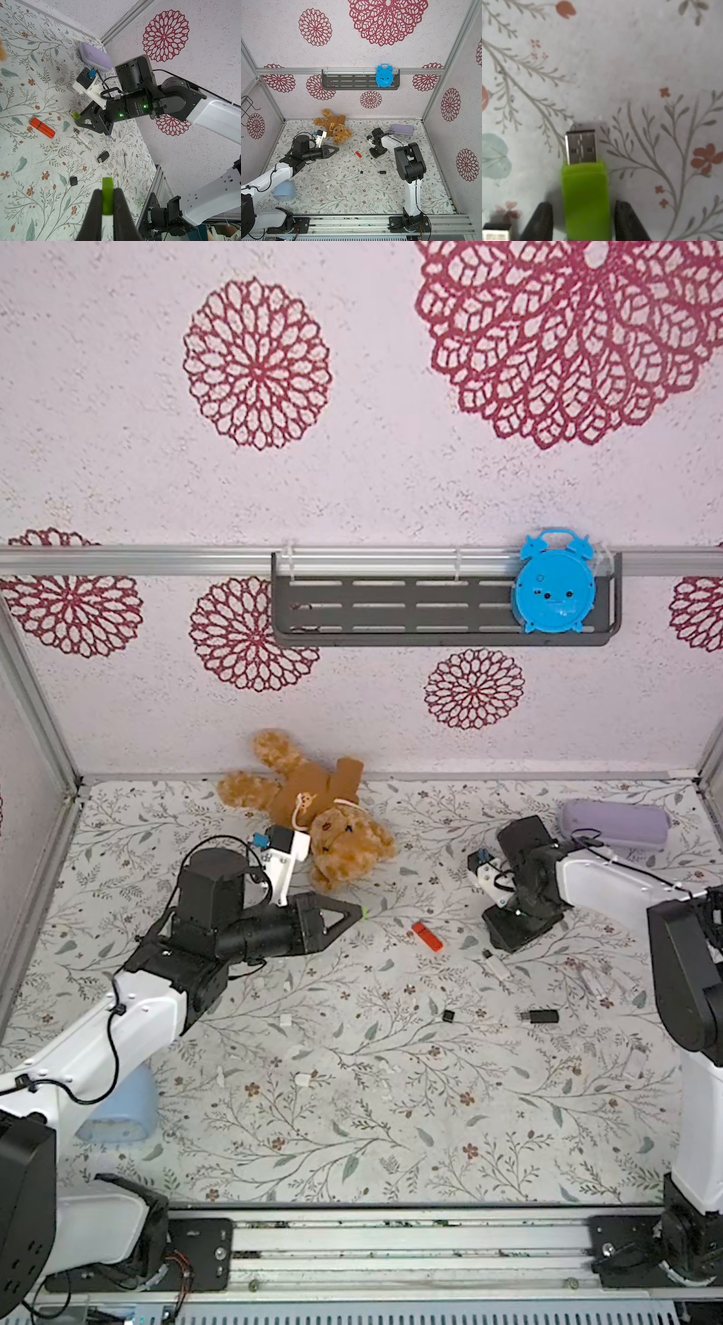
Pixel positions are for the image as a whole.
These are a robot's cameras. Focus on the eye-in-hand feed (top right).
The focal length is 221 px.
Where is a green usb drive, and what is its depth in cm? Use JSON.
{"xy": [587, 215], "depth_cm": 8.8}
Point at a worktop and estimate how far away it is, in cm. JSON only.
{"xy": [664, 34], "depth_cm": 8.2}
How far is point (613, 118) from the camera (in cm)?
8.9
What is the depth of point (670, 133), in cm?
9.0
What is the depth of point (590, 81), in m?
0.086
